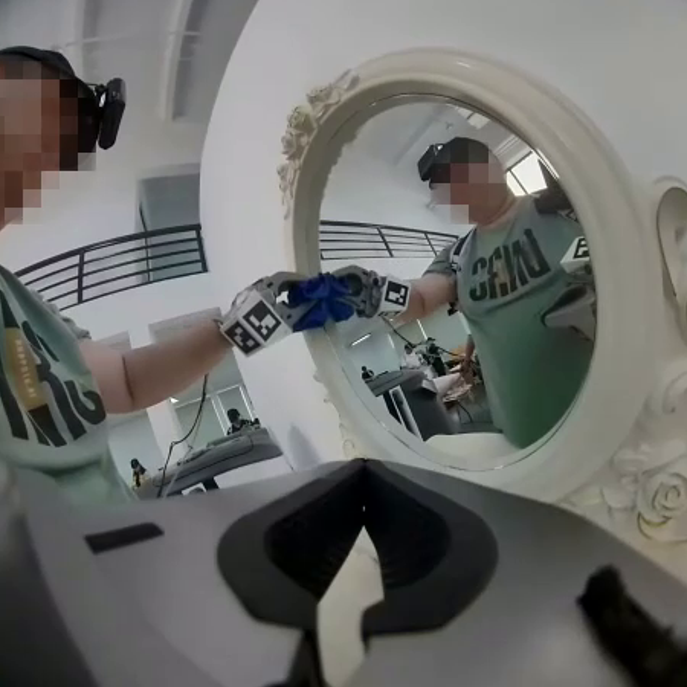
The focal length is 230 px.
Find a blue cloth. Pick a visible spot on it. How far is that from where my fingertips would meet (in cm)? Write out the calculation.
Where the fingertips would meet: at (349, 454), depth ≈ 10.7 cm
Blue cloth: at (327, 292), depth ≈ 44.3 cm
Forward = object depth − fingertip depth = 44.3 − 10.7 = 33.6 cm
Right of the fingertips ≈ -6.5 cm
Down from the fingertips ≈ -16.0 cm
Total distance = √(forward² + right² + down²) = √(33.6² + (-6.5)² + (-16.0)²) = 37.8 cm
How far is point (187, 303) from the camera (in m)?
2.138
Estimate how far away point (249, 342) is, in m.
0.328
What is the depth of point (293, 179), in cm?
36.0
